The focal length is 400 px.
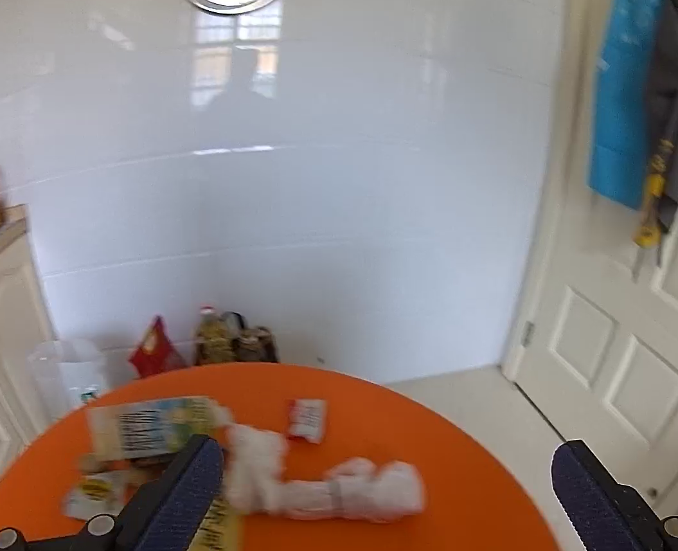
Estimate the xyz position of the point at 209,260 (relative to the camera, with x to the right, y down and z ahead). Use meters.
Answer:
(-0.395, -0.051, 1.171)

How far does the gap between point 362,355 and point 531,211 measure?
2.604 ft

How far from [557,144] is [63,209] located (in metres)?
1.59

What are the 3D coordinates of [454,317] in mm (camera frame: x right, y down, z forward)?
(420, 153, 1410)

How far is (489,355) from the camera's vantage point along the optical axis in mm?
1537

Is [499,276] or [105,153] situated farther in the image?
[499,276]

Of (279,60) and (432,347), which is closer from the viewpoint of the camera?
(279,60)

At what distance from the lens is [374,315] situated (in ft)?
4.43

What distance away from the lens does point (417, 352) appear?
146.1cm

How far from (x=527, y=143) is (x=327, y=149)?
24.88 inches

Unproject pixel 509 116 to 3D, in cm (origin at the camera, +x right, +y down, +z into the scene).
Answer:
(50.9, -50.2, 107.3)

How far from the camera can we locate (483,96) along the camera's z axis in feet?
3.41

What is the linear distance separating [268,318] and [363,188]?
52.0cm

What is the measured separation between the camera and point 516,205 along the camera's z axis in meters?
1.22

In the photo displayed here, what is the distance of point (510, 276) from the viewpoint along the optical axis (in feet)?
4.46

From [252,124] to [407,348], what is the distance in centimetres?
94.6

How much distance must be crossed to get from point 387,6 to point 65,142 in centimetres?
97.5

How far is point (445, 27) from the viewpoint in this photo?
3.057 ft

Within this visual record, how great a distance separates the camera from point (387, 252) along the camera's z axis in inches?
48.98

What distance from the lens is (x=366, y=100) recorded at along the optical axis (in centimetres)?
101.8
